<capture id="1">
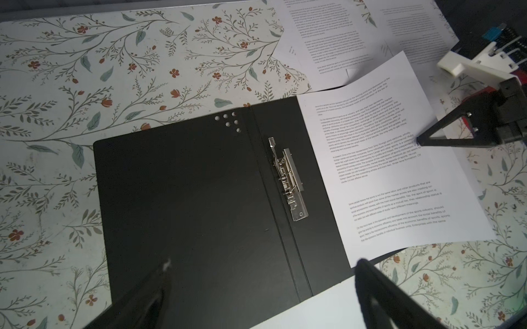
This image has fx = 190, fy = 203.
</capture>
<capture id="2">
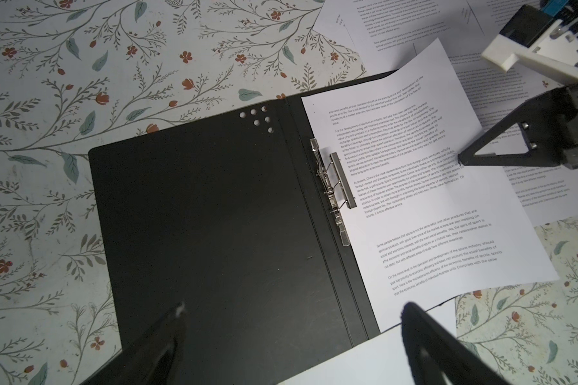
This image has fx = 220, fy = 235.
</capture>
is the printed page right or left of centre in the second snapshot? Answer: right
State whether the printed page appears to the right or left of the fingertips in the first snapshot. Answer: right
